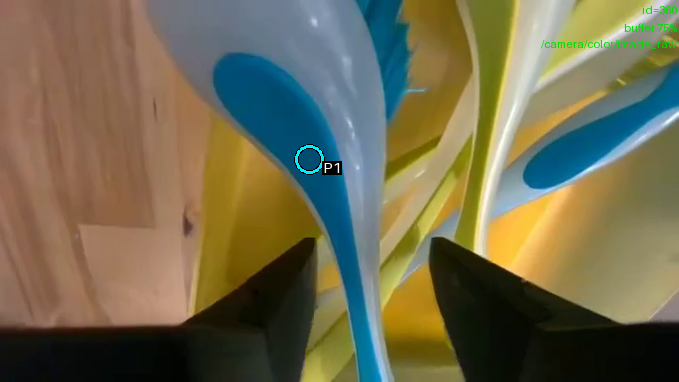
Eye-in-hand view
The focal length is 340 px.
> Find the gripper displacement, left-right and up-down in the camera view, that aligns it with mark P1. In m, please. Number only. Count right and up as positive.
-0.019, 0.034
